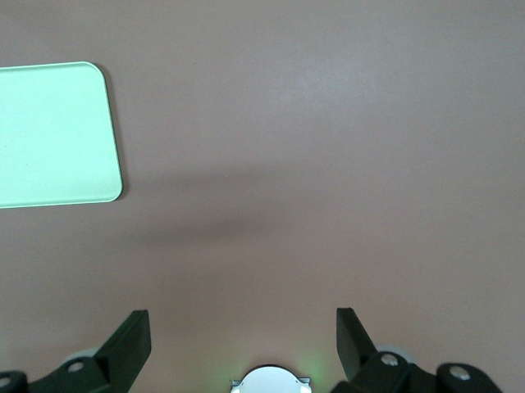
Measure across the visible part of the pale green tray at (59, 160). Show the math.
Real size ≈ 27.1 cm
Edge pixels: (53, 64), (61, 204)
Apparent size = √((61 − 53)² + (204 − 64)²) = 140 px
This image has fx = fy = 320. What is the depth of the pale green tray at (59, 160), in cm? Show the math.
Distance from the camera = focal length × real size / apparent size = 320 × 27.1 / 140 = 61.9 cm
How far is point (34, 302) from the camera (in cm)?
71.2
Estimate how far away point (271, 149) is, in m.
0.609
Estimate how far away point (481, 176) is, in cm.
60.3
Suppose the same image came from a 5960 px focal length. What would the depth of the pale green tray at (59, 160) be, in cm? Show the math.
Distance from the camera = focal length × real size / apparent size = 5960 × 27.1 / 140 = 1153.7 cm
